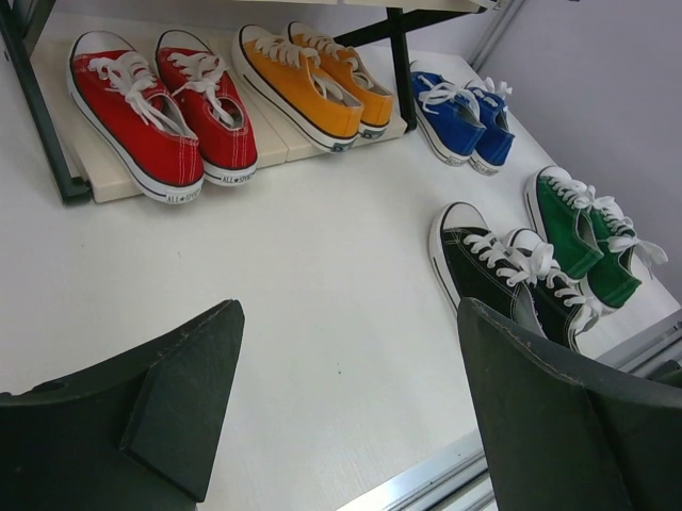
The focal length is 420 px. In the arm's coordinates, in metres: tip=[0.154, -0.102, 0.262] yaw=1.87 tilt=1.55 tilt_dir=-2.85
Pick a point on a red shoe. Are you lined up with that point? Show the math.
Red shoe: at (193, 71)
Spot straight below the gripper: (242, 463)
Offset right in the image ≈ -0.135 m
Offset up in the image ≈ 0.385 m
Image right, in the arm's axes = (cos(yaw), sin(yaw)) = (cos(1.87), sin(1.87)) = (-0.295, 0.956)
Image up, in the arm's axes = (-sin(yaw), cos(yaw)) = (-0.956, -0.295)
Move = offset right * image right + offset up * image up = -0.135 * (-0.295, 0.956) + 0.385 * (-0.956, -0.295) = (-0.328, -0.243) m
New position = tip + move = (0.154, -0.102) + (-0.328, -0.243) = (-0.174, -0.345) m
Distance to move = sqrt((-0.328)^2 + (-0.243)^2) = 0.408 m
Lined up (within 0.02 m)? 0.408 >= 0.02, so no
